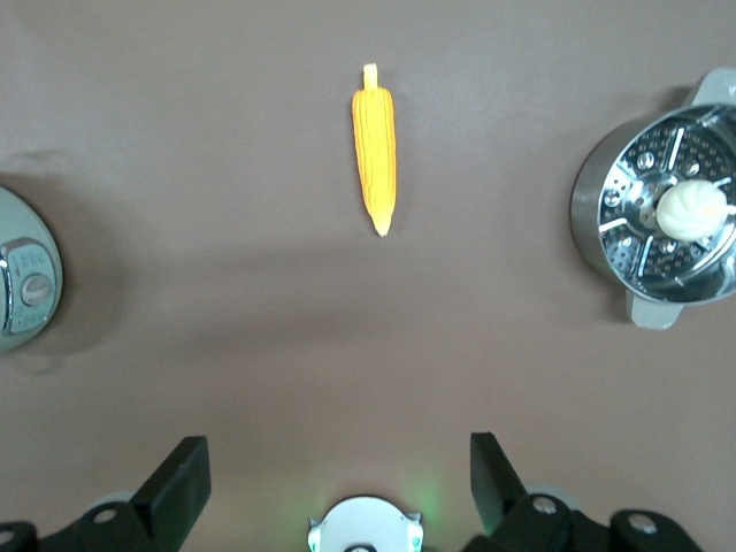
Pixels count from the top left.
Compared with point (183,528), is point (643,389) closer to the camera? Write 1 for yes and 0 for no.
0
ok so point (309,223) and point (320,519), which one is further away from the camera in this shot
Of point (309,223) and point (320,519), the one sitting further away is point (320,519).
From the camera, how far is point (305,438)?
By my estimate, point (305,438) is 69.1 cm from the camera.
